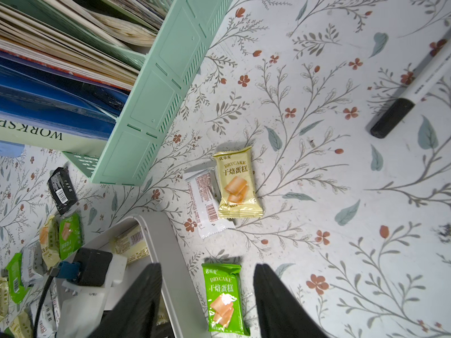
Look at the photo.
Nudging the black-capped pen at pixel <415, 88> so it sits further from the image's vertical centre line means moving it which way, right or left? Right.
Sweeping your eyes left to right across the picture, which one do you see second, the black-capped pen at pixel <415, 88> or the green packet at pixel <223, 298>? The black-capped pen.
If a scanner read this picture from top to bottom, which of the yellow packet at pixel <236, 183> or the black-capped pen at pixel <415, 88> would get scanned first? The black-capped pen.
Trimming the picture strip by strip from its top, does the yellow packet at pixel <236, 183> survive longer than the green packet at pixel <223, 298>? No.
